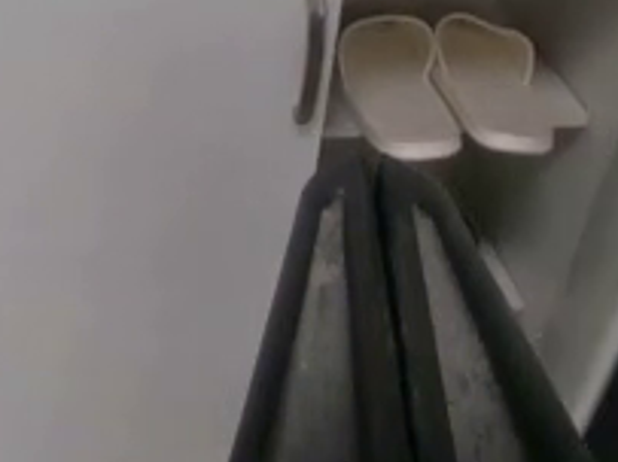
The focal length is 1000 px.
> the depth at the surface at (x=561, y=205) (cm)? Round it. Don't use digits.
eighty-seven centimetres
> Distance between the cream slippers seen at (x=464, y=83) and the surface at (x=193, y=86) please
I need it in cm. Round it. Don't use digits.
twenty-eight centimetres
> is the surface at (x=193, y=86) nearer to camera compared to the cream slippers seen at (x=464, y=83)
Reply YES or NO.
YES
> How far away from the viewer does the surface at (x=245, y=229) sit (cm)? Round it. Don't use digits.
seventy centimetres
